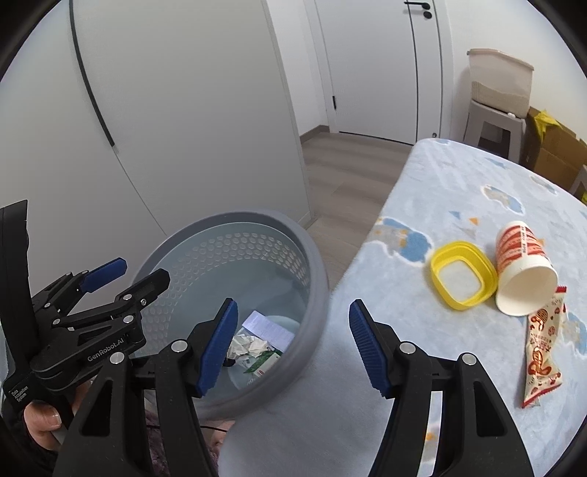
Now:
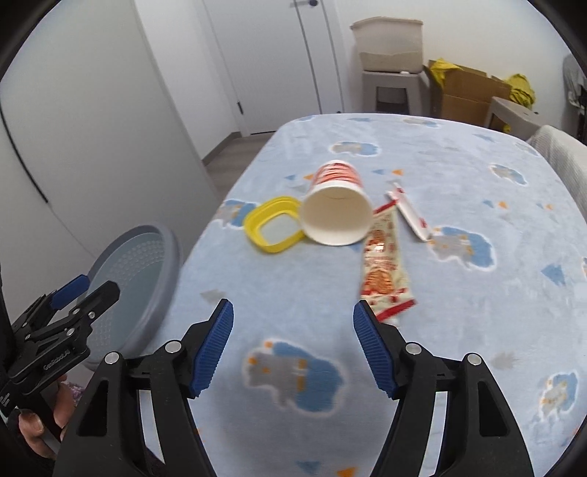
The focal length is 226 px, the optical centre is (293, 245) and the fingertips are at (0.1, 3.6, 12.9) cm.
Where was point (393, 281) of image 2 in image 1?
[543, 362]
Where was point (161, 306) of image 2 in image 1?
[314, 341]
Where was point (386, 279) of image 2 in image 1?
[540, 359]
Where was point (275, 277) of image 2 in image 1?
[460, 341]
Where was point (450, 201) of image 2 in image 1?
[573, 286]
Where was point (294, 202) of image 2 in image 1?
[474, 252]
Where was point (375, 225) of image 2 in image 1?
[546, 305]
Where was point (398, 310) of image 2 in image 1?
[549, 390]
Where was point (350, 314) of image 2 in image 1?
[513, 388]
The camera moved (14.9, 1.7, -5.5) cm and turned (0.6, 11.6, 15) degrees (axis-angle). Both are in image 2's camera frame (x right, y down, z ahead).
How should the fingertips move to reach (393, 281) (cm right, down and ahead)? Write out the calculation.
Same point in image 1: (543, 362)
Lens distortion: too large to triangulate
Depth by eye ≈ 17.7 cm
Right of the camera ≈ 8.5 cm
Down from the camera ≈ 3.1 cm
From the fingertips = (right, down, depth) − fingertips = (8.5, 3.1, 17.7) − (0.1, 3.6, 12.9) = (8.4, -0.5, 4.8) cm
Between the fingers? no
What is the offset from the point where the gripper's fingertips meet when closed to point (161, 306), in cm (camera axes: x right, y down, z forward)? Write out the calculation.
Same point in image 1: (314, 341)
Lens distortion: too large to triangulate
Depth by eye ≈ 21.7 cm
Right of the camera ≈ -14.9 cm
Down from the camera ≈ 6.9 cm
From the fingertips = (right, down, depth) − fingertips = (-14.9, 6.9, 21.7) − (0.1, 3.6, 12.9) = (-15.0, 3.3, 8.8) cm
Between the fingers? no
